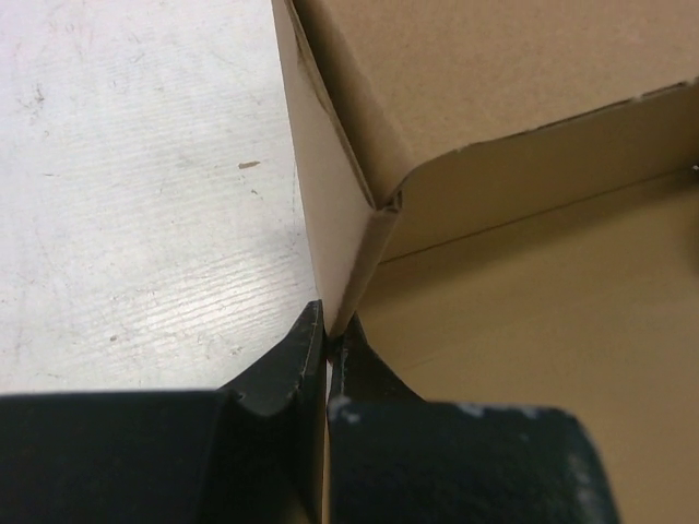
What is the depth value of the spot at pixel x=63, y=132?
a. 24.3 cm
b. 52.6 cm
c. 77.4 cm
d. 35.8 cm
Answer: a.
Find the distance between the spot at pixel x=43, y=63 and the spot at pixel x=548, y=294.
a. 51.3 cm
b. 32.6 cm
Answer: b.
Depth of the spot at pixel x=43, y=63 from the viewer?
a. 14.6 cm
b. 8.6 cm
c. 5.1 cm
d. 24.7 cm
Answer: d.
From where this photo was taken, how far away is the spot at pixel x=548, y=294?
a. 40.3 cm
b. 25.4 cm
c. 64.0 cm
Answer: b.
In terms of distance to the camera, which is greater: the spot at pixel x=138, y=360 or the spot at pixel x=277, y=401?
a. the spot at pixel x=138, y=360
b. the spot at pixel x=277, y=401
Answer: a.
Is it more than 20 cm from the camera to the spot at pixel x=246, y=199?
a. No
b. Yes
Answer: b.
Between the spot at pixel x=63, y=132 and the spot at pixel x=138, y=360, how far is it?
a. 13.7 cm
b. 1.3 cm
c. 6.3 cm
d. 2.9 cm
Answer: a.
